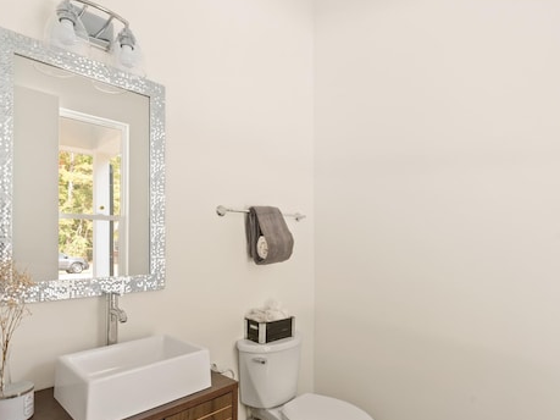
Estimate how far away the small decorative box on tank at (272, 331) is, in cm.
189.2
